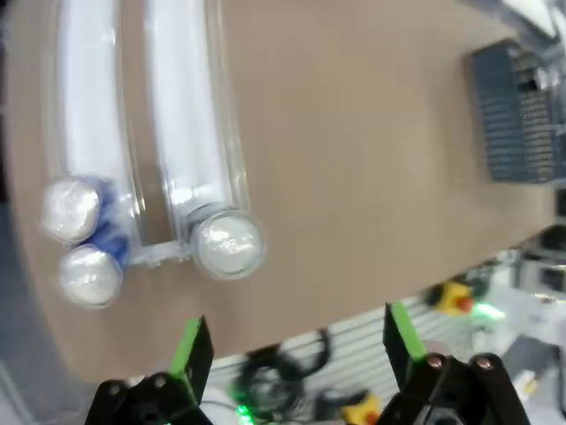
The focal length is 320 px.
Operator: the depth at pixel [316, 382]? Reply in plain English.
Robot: 61.2 cm or so.
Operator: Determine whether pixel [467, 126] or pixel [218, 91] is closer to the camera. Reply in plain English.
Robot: Pixel [218, 91] is the nearer one.
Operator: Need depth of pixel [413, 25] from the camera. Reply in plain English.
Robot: The depth is 48.3 cm.
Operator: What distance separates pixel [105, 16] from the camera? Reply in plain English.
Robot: The depth is 30.2 cm.
